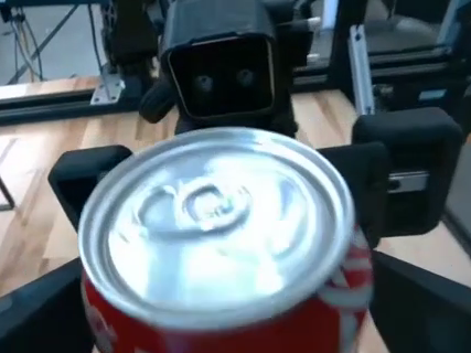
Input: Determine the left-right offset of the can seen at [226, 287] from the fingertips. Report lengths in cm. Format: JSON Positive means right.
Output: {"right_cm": -0.6}
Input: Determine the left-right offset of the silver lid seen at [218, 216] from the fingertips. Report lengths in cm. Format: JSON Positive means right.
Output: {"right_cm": -0.7}
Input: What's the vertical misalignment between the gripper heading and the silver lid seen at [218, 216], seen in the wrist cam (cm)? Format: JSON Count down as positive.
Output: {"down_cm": -2.8}
